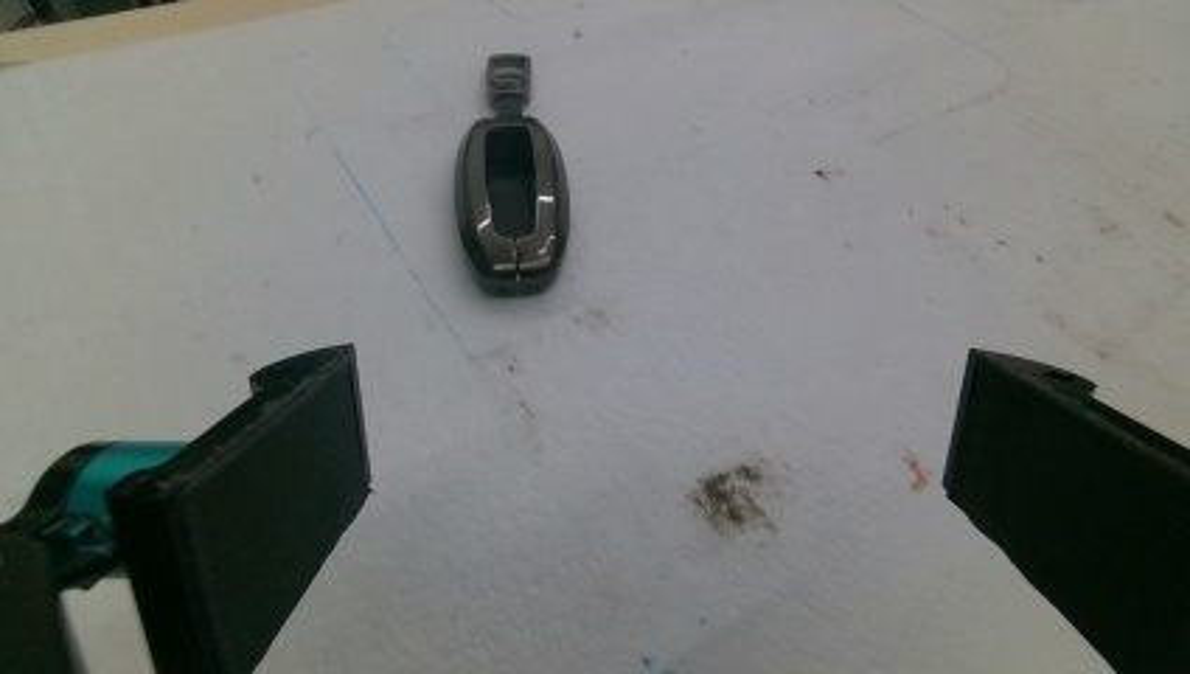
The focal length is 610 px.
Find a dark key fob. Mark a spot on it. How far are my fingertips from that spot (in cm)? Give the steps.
Where the fingertips would meet: at (647, 377), depth ≈ 11.4 cm
Dark key fob: at (509, 172), depth ≈ 22.4 cm
Forward = object depth - fingertip depth = 22.4 - 11.4 = 11.0 cm
Right of the fingertips ≈ -4.1 cm
Down from the fingertips ≈ -6.8 cm
Total distance = √(forward² + right² + down²) = √(11.0² + (-4.1)² + (-6.8)²) = 13.6 cm
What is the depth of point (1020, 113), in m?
0.30
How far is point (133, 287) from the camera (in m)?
0.20
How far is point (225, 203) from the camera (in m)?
0.23
